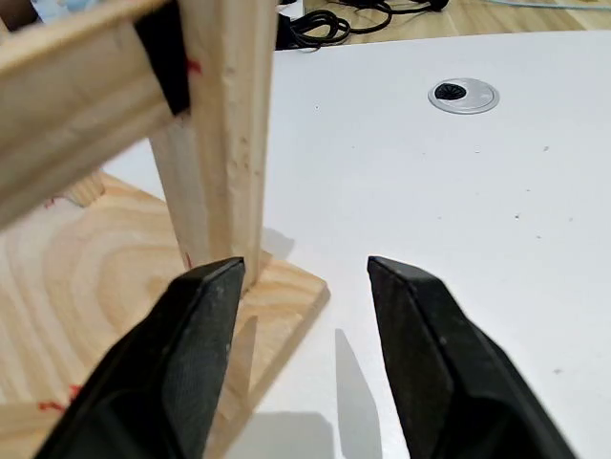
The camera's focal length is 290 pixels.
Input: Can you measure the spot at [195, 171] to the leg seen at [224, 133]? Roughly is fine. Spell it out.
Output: Two centimetres
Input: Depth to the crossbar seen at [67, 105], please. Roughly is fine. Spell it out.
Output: Seven centimetres
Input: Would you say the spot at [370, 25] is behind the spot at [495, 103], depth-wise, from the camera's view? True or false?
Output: True
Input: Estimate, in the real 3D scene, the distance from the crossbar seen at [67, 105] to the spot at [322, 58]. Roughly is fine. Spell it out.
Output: Thirty-three centimetres
